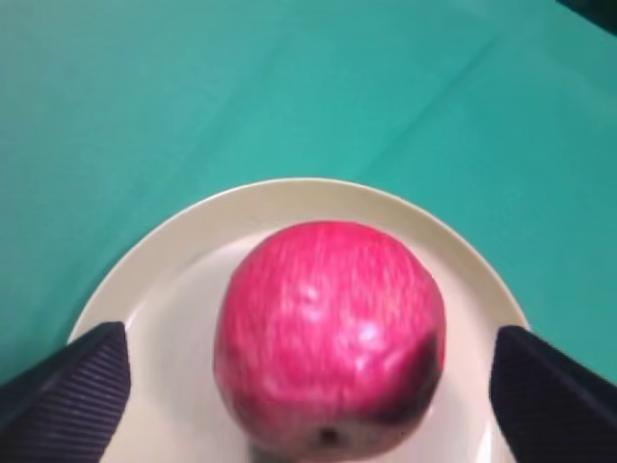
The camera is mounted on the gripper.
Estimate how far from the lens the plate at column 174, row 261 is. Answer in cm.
approx. 22.1 centimeters
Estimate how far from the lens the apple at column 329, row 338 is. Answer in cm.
approx. 11.2 centimeters
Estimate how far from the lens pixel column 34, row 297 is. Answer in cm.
approx. 22.3 centimeters
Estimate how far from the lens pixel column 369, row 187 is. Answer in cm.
approx. 23.3 centimeters
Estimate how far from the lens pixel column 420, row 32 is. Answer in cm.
approx. 30.2 centimeters
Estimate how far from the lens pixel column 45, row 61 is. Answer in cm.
approx. 28.0 centimeters
